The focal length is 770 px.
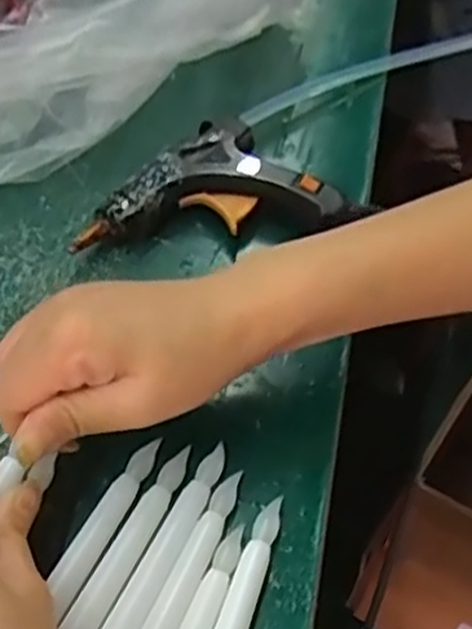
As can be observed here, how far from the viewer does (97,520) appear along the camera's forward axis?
0.322m

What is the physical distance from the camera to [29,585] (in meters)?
0.252

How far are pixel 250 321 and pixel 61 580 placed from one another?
13.2cm

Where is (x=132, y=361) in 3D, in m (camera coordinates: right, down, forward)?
(-0.040, 0.019, 0.296)

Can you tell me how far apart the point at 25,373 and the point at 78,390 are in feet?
0.070

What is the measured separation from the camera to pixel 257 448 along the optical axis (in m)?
0.358

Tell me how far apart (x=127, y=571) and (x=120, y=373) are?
3.28 inches

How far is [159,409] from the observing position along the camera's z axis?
30.1cm

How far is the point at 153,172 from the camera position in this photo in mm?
440

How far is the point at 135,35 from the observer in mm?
445

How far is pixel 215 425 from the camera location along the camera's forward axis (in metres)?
0.358

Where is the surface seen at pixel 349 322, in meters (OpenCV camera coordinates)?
(0.047, 0.006, 0.339)

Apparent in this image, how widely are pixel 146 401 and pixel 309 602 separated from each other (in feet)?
0.356

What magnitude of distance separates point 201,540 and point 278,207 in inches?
7.76

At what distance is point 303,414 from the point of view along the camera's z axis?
14.68 inches

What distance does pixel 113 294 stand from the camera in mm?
312

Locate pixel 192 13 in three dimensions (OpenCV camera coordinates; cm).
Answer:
(-2.6, -15.5, 46.3)
